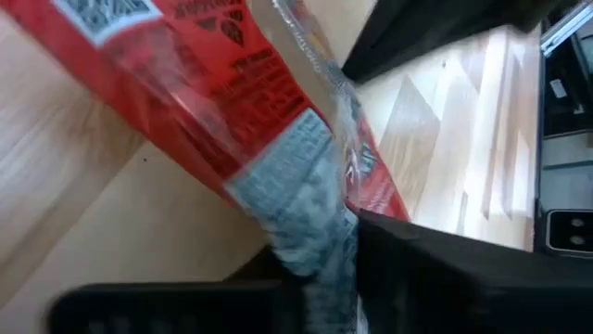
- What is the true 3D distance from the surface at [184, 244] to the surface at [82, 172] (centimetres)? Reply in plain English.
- Close to 3.7 cm.
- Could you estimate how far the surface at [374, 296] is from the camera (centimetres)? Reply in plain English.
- The depth is 7.3 cm.
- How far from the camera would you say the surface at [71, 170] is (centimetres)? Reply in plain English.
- Close to 8.4 cm.
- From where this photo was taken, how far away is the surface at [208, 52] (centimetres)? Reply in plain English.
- Depth: 7.1 cm.
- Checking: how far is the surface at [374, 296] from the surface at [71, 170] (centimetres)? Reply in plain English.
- I get 8.9 cm.
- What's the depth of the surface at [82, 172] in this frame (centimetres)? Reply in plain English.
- Roughly 8.6 cm.
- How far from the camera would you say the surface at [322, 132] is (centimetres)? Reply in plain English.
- Maybe 8.4 cm.
